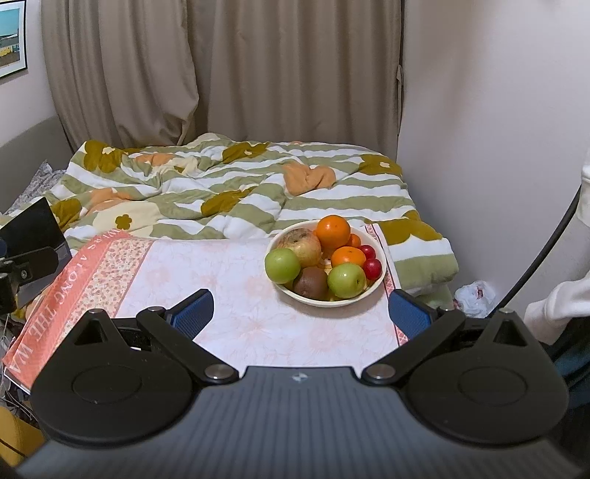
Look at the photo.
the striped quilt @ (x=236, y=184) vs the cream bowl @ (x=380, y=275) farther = striped quilt
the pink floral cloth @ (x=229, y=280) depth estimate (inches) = 18
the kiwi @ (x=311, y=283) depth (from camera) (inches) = 15
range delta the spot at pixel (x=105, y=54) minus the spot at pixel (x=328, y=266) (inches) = 22
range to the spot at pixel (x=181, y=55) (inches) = 44
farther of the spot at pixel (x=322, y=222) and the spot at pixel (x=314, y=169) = spot at pixel (x=314, y=169)
